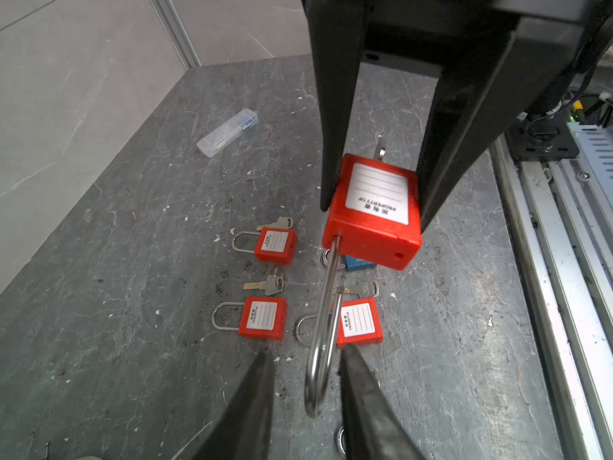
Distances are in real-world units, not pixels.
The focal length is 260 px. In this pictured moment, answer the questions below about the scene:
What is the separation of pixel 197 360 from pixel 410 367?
22.3 cm

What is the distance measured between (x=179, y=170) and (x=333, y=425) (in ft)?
1.468

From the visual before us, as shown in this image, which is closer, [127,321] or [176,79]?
[127,321]

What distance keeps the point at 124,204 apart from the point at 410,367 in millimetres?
499

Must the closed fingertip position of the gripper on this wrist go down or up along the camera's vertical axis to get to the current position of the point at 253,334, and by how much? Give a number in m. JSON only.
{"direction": "down", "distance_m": 0.056}

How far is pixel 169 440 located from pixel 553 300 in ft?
1.293

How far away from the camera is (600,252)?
26.4 cm

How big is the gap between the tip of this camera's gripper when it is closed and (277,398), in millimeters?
195

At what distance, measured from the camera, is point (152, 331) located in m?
0.321

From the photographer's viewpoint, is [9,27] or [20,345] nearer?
[20,345]

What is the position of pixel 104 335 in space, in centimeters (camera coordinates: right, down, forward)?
(-25.4, 12.4, 33.1)

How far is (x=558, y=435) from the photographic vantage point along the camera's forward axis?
0.207 meters

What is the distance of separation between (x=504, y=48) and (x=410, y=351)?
0.804 feet

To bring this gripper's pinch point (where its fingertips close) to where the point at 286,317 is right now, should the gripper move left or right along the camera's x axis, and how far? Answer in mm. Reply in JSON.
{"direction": "left", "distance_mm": 22}

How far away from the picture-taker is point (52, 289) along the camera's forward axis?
1.271 ft

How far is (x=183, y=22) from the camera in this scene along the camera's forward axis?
0.684m

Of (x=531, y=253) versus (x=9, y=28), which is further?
(x=9, y=28)

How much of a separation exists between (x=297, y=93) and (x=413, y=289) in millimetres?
445

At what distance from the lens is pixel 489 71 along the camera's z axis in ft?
0.268

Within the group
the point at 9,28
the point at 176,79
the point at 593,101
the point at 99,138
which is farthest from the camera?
the point at 176,79

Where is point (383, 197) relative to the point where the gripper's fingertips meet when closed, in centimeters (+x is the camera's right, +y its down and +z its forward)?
(3.4, -6.0, 1.4)

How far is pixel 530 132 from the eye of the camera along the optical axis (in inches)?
13.54

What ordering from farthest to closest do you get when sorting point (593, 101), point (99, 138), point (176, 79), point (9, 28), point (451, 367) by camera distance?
1. point (176, 79)
2. point (99, 138)
3. point (9, 28)
4. point (593, 101)
5. point (451, 367)

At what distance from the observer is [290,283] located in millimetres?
318

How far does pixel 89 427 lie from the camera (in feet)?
0.914

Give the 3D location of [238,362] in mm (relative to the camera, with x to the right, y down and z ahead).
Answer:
(-73, 131, 283)

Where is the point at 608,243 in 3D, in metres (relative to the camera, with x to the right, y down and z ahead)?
(0.312, 0.013, 0.265)
